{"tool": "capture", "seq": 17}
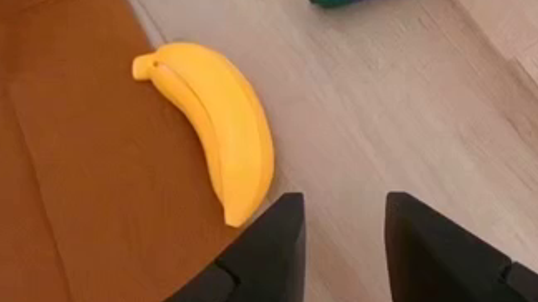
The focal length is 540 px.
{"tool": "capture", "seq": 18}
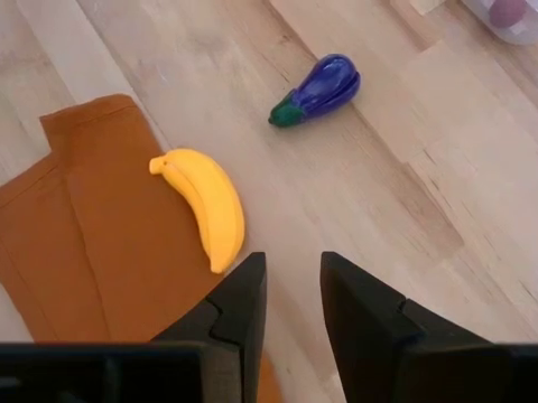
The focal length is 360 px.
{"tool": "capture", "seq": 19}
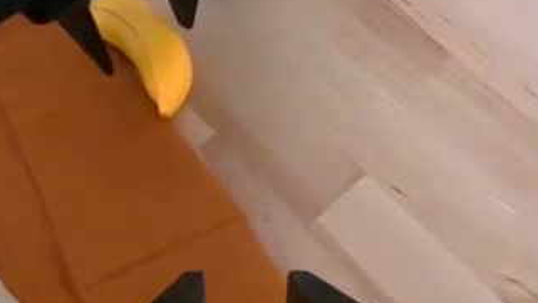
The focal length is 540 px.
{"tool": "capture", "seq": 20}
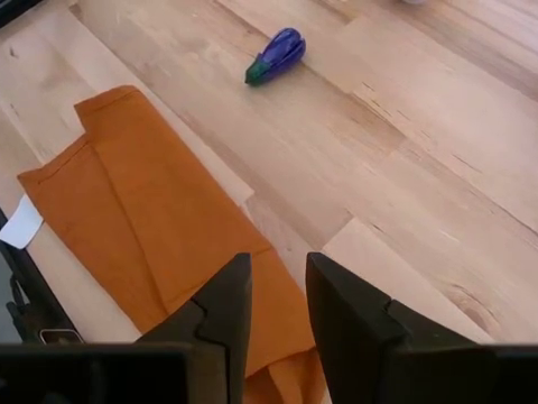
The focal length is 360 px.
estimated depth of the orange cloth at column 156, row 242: 32 cm
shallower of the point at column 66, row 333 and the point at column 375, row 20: The point at column 66, row 333
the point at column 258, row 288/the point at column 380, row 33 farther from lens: The point at column 380, row 33
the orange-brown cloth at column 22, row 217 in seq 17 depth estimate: 28 cm
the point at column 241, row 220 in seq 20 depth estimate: 32 cm
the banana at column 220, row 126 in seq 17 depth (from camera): 25 cm
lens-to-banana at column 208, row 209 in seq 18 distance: 25 cm
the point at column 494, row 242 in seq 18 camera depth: 26 cm
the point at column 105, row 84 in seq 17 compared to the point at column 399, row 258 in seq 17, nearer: The point at column 399, row 258 in seq 17
